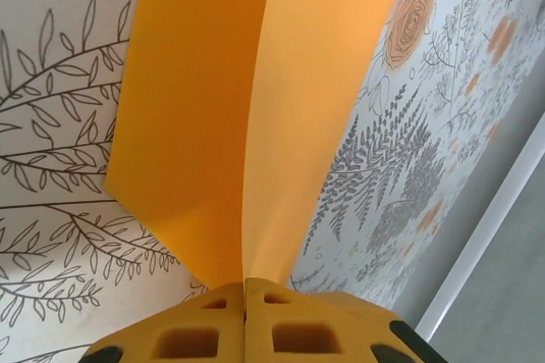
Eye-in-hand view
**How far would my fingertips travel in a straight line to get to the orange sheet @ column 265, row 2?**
6.6 centimetres.

